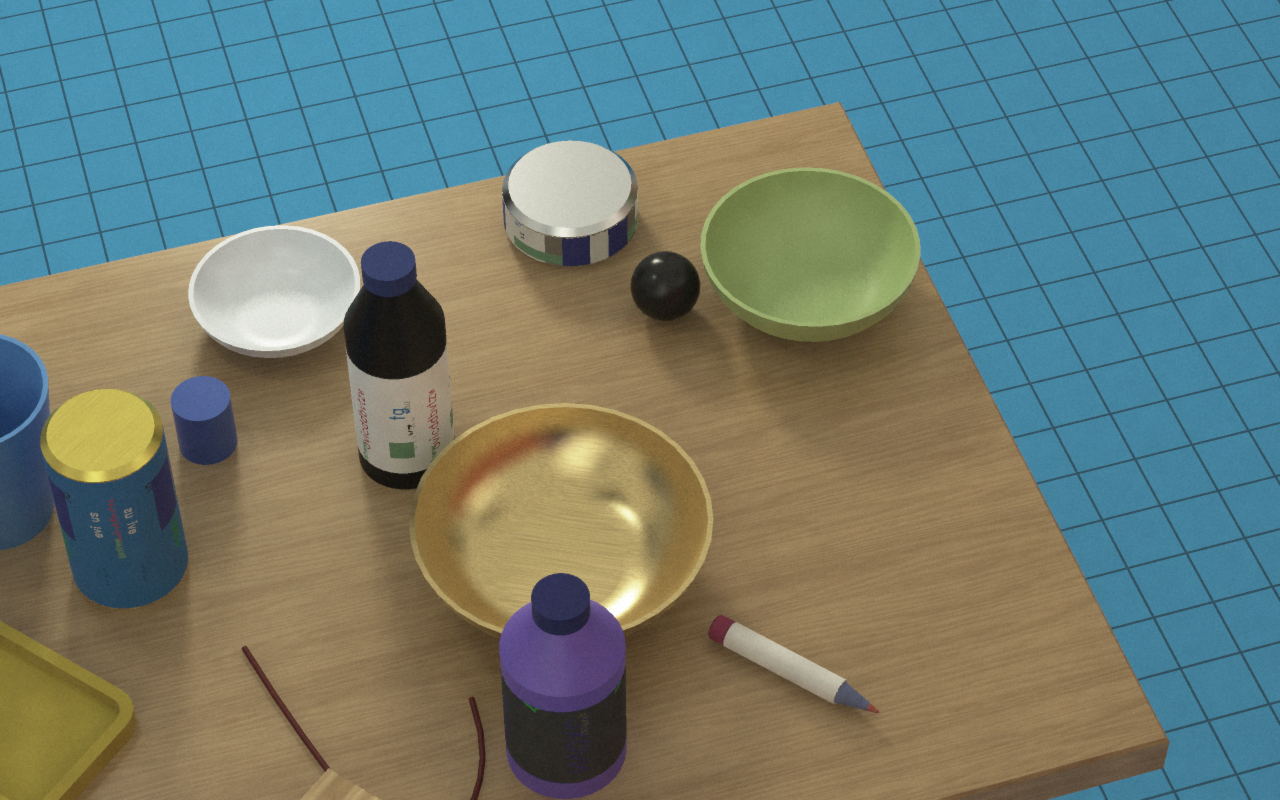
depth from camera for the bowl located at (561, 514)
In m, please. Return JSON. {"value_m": 1.67}
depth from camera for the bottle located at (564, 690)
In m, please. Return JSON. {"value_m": 1.48}
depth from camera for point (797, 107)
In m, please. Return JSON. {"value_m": 2.78}
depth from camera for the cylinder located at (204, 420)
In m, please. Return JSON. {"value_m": 1.67}
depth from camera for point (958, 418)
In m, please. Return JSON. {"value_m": 1.72}
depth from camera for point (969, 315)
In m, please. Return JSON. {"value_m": 2.60}
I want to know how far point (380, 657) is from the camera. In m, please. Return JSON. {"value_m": 1.61}
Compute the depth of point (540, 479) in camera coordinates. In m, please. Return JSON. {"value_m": 1.68}
